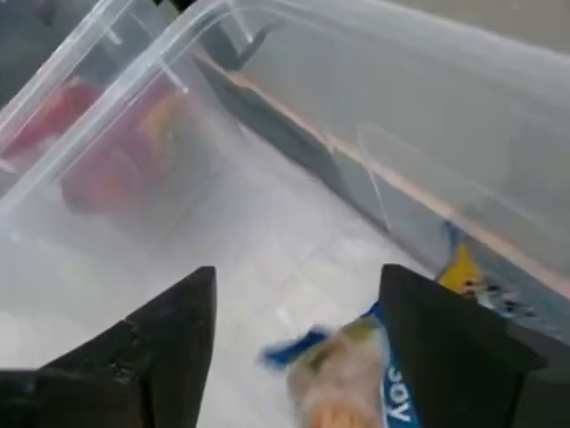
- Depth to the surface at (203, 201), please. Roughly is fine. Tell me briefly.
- Looks like 34cm.
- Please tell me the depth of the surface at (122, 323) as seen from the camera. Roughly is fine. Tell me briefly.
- Somewhere near 7cm.
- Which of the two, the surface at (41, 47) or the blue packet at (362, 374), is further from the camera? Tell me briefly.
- That would be the surface at (41, 47).
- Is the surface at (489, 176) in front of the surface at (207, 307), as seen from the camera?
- no
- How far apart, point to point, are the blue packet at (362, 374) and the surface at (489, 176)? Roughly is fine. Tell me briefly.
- Roughly 11cm in a straight line.
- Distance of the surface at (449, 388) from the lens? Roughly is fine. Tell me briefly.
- Roughly 8cm from the viewpoint.
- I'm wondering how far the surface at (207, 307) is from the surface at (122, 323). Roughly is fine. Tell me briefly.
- Estimated: 2cm.
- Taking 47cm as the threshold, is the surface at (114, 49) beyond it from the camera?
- no
